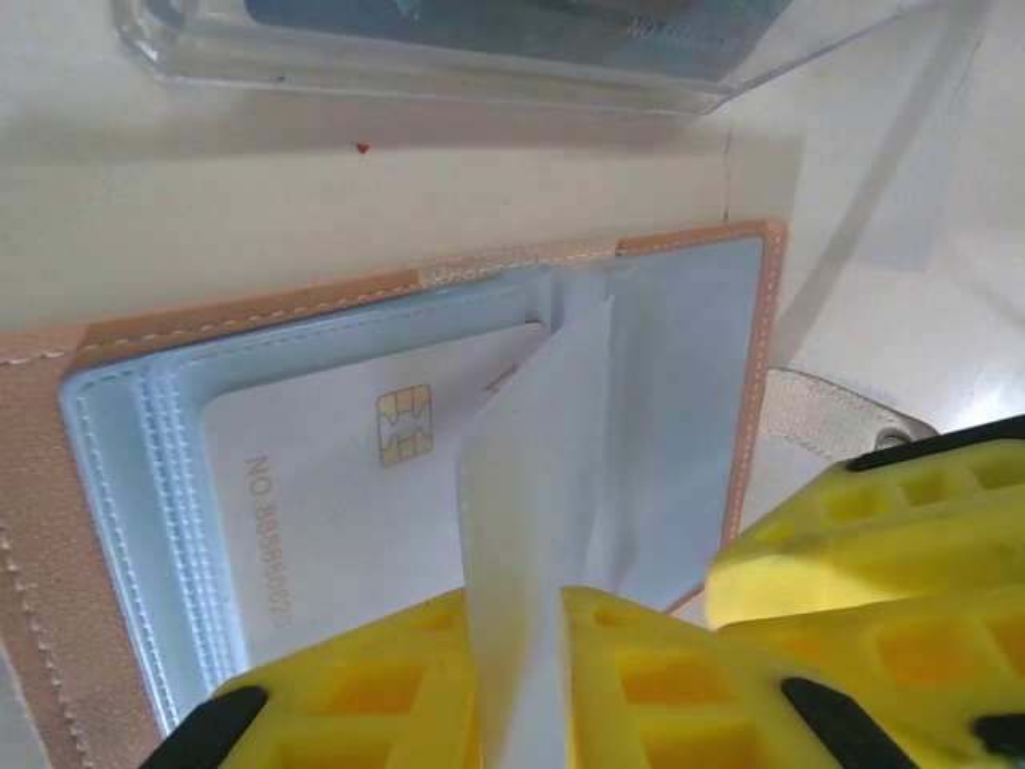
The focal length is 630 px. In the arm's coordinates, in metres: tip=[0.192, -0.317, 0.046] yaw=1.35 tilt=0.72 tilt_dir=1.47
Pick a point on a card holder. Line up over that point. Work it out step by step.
Card holder: pixel (133, 385)
Going straight down, the gripper lands at: (443, 554)
Gap right in the picture ≈ -0.039 m
Gap up in the picture ≈ 0.040 m
Picture right, in the arm's axes = (cos(yaw), sin(yaw)) = (cos(1.35), sin(1.35)) = (0.219, 0.976)
Picture up, in the arm's axes = (-sin(yaw), cos(yaw)) = (-0.976, 0.219)
Move = gap right · picture right + gap up · picture up = -0.039 · (0.219, 0.976) + 0.040 · (-0.976, 0.219) = (-0.048, -0.029) m
New position = tip + move = (0.192, -0.317) + (-0.048, -0.029) = (0.144, -0.346) m
Length of the move = √((-0.048)² + (-0.029)²) = 0.056 m
Lined up already (within 0.02 m)? 0.056 ≥ 0.02, so no
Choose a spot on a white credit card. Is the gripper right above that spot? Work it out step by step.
White credit card: pixel (332, 463)
Going straight down, the gripper lands at: (443, 554)
Gap right in the picture ≈ -0.017 m
Gap up in the picture ≈ 0.023 m
Picture right, in the arm's axes = (cos(yaw), sin(yaw)) = (cos(1.35), sin(1.35)) = (0.219, 0.976)
Picture up, in the arm's axes = (-sin(yaw), cos(yaw)) = (-0.976, 0.219)
Move = gap right · picture right + gap up · picture up = -0.017 · (0.219, 0.976) + 0.023 · (-0.976, 0.219) = (-0.026, -0.012) m
New position = tip + move = (0.192, -0.317) + (-0.026, -0.012) = (0.166, -0.329) m
Length of the move = √((-0.026)² + (-0.012)²) = 0.029 m
Lined up (within 0.02 m)? 0.029 ≥ 0.02, so no
